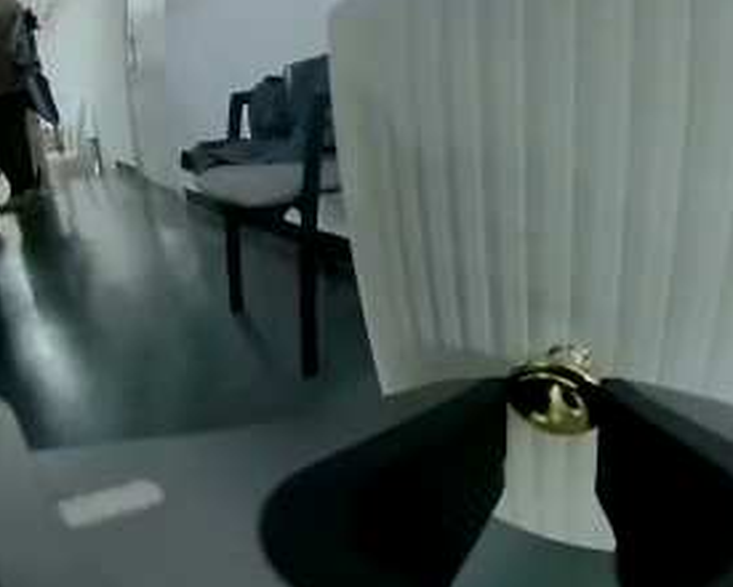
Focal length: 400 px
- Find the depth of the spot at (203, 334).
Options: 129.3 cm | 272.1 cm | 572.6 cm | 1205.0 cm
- 129.3 cm
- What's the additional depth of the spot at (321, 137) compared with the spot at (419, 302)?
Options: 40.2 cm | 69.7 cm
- 69.7 cm
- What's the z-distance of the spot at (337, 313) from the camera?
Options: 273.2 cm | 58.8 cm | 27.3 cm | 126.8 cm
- 126.8 cm
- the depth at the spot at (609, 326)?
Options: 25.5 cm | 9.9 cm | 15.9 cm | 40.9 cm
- 9.9 cm
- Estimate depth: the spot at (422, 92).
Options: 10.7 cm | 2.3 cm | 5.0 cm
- 10.7 cm
